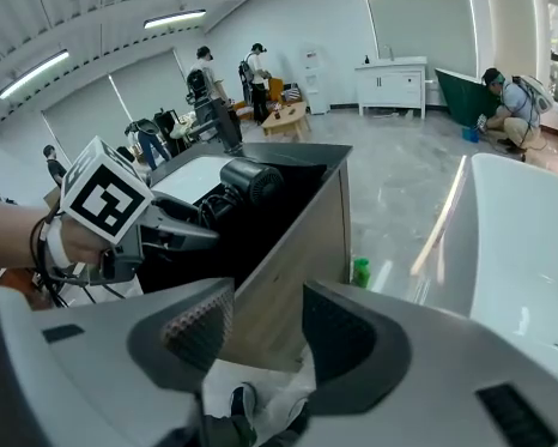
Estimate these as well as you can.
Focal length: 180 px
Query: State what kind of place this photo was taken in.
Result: A large indoor room with bathroom fixtures
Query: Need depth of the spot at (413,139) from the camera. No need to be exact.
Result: 163 cm
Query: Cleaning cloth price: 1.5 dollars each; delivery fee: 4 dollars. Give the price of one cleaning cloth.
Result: 1.5 dollars
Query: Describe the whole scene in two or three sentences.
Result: A wide-angle view shows a bright room with a shiny grey floor, where several people in dark caps are busy in different spots. In front is a cabinet with a dark open top, and a gripper with a black-and-white marker cube is reaching over it with a black object. A white sink cabinet, a green bathtub and a white tub-like fixture are also in view.
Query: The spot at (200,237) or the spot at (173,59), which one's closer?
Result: the spot at (200,237)
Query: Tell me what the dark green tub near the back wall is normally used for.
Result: Bathing
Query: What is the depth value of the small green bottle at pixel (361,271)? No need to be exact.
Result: 77 cm
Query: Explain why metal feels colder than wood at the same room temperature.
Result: Metal conducts heat away from your skin faster than wood does.
